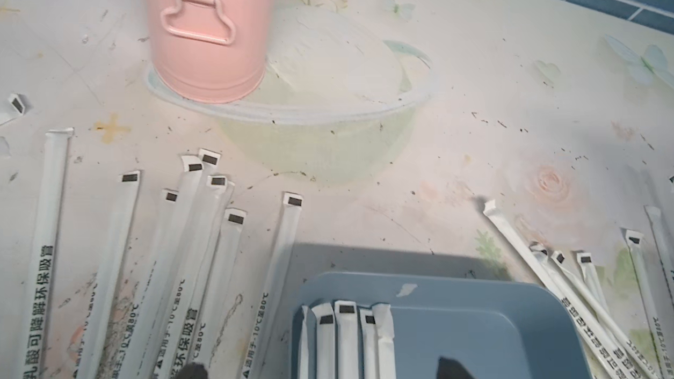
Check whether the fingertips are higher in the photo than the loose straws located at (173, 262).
no
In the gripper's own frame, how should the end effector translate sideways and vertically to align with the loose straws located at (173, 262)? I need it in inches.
left: 3.6 inches; down: 2.6 inches
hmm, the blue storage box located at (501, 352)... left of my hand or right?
right
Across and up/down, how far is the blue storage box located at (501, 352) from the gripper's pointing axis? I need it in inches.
right: 5.0 inches; down: 5.4 inches
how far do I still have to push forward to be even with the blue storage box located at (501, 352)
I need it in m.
0.106 metres
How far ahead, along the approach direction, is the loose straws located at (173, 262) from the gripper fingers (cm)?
11.2 centimetres
